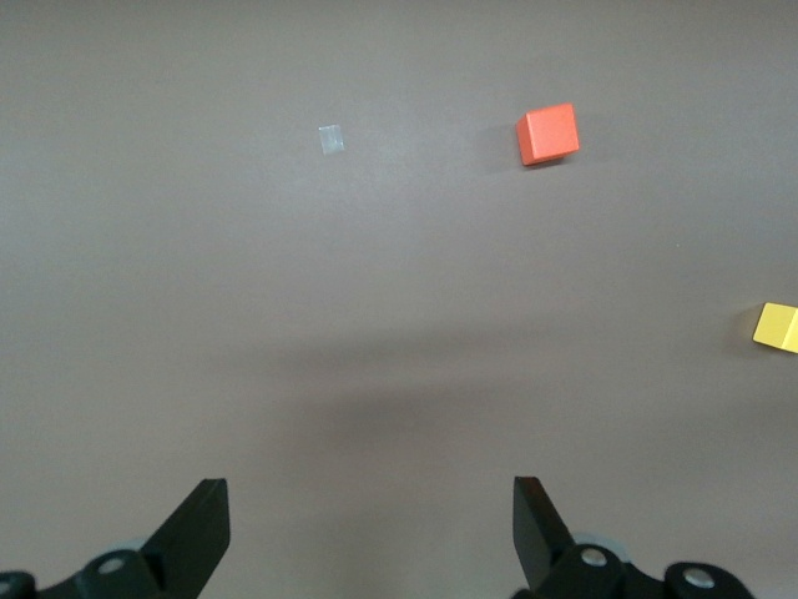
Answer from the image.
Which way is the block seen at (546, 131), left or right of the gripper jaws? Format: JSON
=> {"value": "right"}
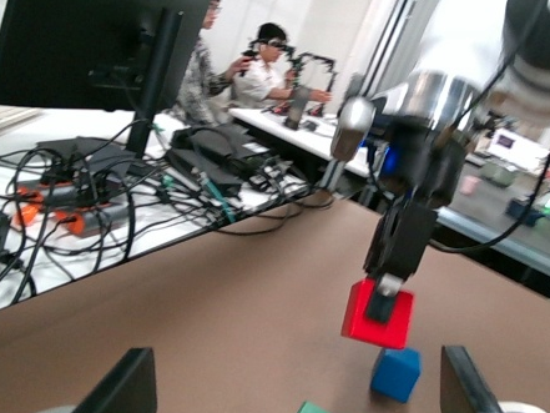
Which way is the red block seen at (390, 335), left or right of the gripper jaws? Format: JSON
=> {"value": "right"}
